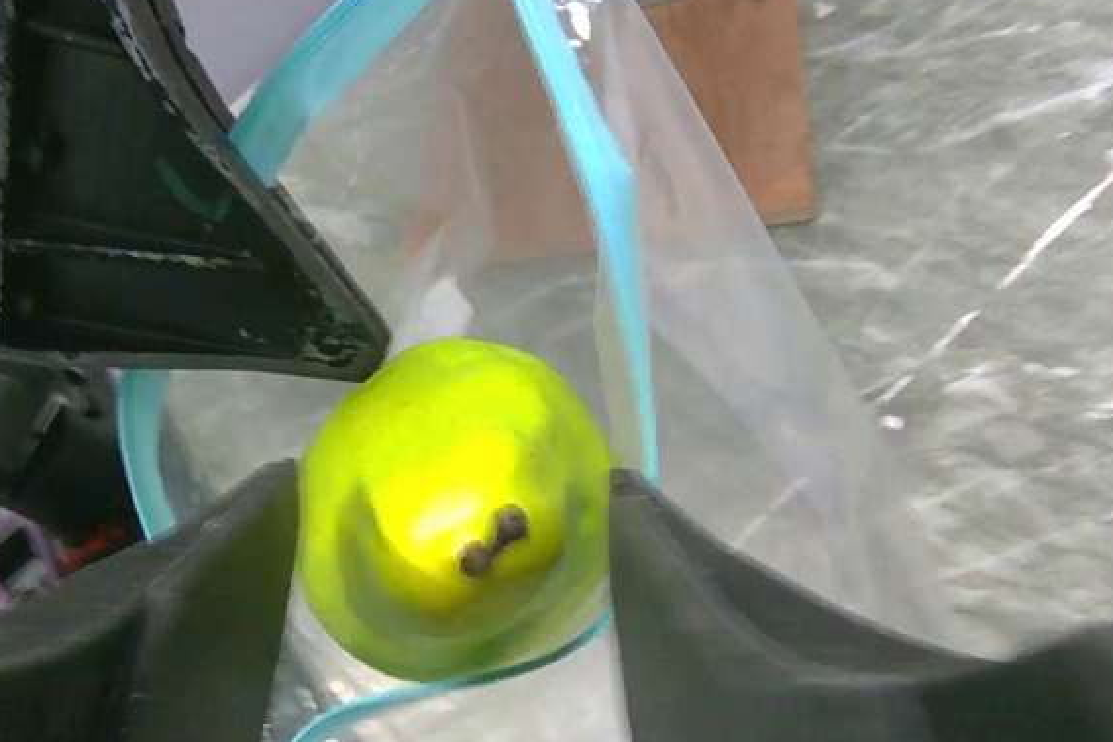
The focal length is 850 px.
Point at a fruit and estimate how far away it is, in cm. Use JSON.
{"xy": [460, 503], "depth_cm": 14.5}
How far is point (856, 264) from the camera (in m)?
0.388
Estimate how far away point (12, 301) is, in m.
0.165
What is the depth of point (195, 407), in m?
0.512
